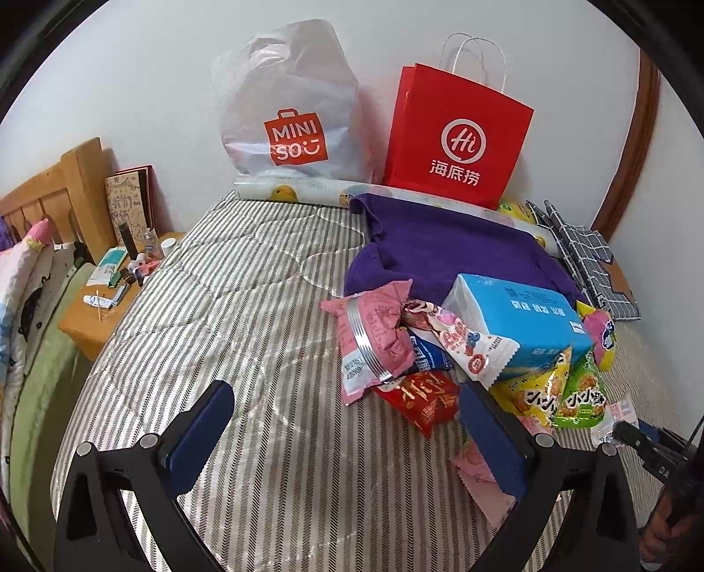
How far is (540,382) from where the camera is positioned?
17.3cm

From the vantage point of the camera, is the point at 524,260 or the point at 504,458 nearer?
the point at 504,458

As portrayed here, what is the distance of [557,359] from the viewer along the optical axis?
173mm

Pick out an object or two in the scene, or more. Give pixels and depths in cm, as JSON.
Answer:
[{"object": "striped grey-and-white bedspread", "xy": [246, 308], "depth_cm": 24.2}, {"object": "pink wrapper", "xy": [373, 334], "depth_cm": 17.9}, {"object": "red paper bag", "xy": [457, 132], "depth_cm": 36.7}, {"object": "purple towel", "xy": [448, 246], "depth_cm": 37.6}, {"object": "white plastic bag", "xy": [286, 105], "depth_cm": 31.0}, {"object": "blue tissue pack", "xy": [518, 320], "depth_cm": 19.0}]

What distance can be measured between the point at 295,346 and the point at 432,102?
426 millimetres

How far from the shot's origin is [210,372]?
7.36 inches

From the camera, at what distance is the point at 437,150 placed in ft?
1.30

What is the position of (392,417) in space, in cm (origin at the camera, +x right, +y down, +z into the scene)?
(3.3, 8.0, 18.2)

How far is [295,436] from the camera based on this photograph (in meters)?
0.16

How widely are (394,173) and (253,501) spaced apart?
0.49 meters

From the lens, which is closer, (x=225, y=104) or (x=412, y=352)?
(x=412, y=352)

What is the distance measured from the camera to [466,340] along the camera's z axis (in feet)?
0.59

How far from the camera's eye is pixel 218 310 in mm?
235

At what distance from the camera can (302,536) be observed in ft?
0.38

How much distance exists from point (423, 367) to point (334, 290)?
0.398 ft

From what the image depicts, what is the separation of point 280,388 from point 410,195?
35.6cm

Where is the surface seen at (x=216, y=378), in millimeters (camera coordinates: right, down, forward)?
(-99, 55, 185)

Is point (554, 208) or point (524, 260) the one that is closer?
point (524, 260)
